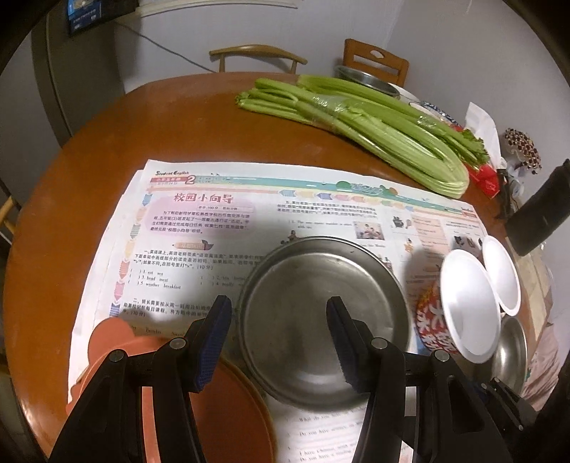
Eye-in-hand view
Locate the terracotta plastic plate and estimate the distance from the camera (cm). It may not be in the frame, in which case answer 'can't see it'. (x=231, y=409), 10.2 cm
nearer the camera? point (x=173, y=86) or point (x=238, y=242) point (x=238, y=242)
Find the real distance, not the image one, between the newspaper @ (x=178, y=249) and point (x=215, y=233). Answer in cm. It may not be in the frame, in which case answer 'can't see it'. 3.6
